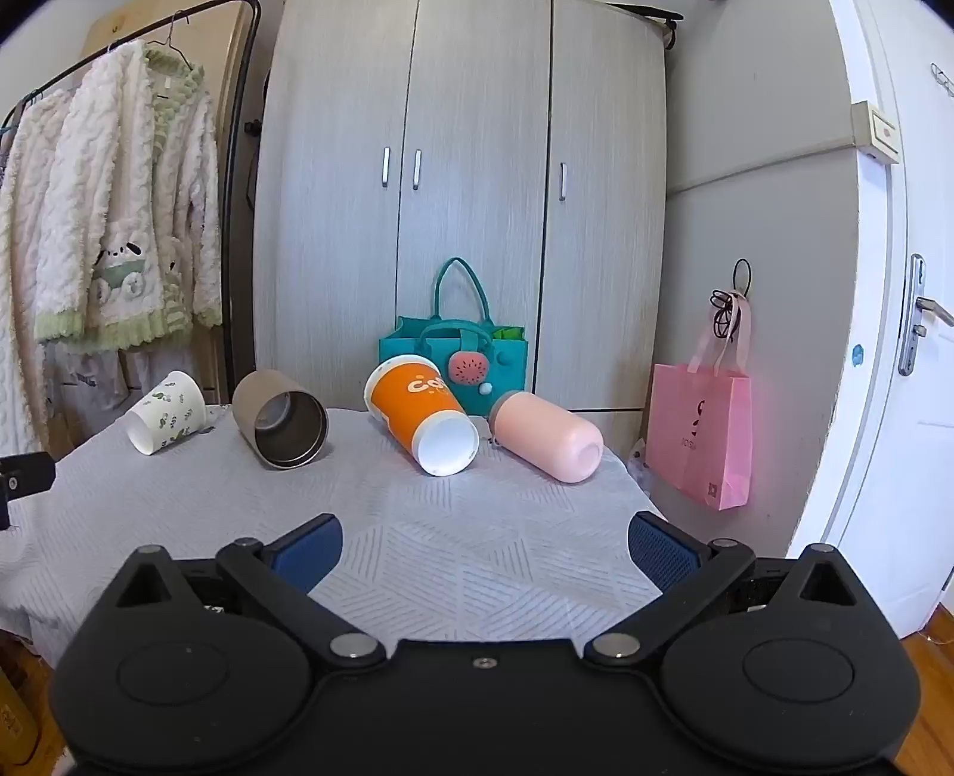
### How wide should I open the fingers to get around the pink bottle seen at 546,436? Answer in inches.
2.4 in.

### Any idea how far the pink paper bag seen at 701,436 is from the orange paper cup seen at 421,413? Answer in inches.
26.9 in.

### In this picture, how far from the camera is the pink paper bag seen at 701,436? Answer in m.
0.845 m.

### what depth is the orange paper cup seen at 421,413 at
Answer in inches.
15.4 in.

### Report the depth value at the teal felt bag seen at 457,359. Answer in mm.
851 mm.

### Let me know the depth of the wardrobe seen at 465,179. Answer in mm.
952 mm.

